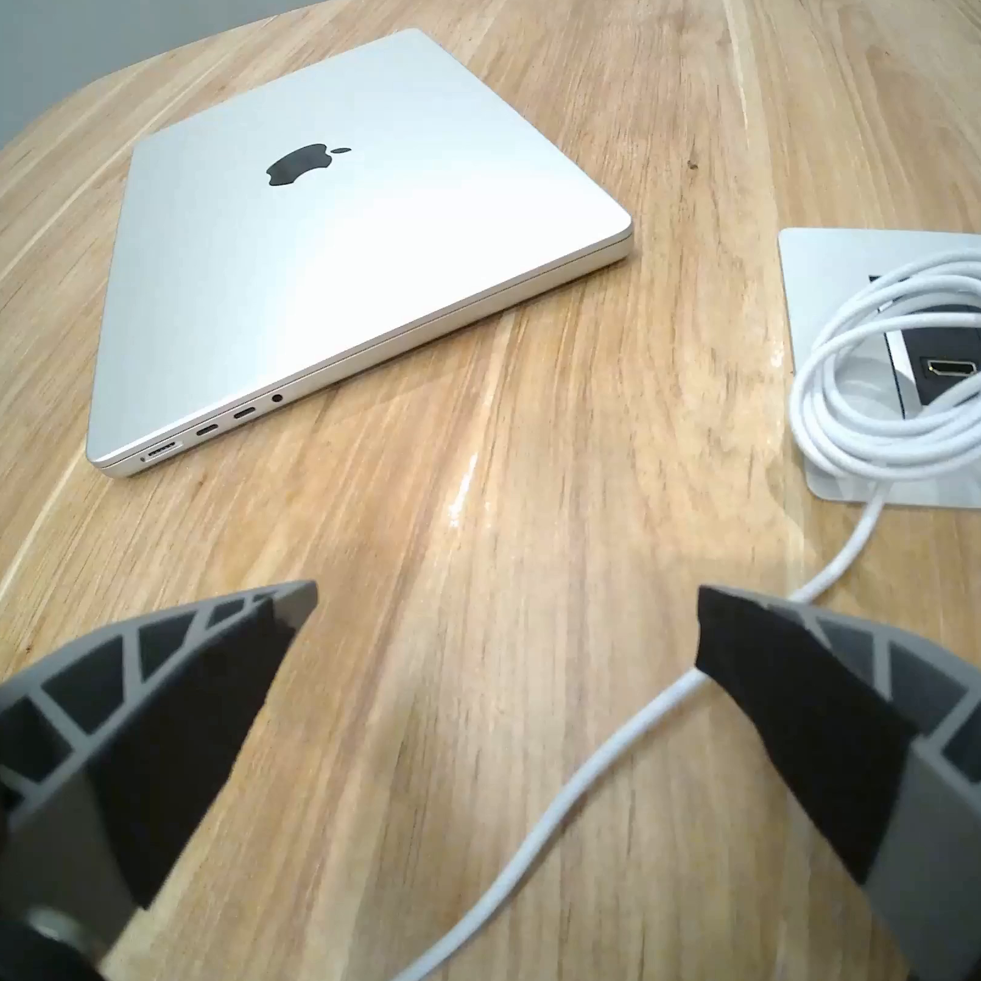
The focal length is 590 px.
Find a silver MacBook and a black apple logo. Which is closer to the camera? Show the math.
Silver MacBook: at (366, 201), depth ≈ 26.4 cm
Black apple logo: at (307, 159), depth ≈ 30.3 cm
Compare the depths: 26.4 < 30.3
Closer: silver MacBook
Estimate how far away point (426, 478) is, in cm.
18.7
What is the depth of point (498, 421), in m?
0.195
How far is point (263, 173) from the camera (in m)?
0.305
